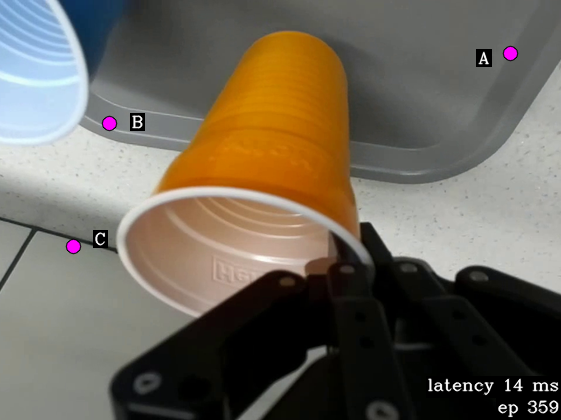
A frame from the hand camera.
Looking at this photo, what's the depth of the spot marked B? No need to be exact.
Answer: 297 mm.
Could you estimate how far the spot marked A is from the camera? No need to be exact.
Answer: 242 mm.
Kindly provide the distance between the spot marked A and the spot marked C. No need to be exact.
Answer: 408 mm.
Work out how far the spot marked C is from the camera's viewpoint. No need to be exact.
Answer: 430 mm.
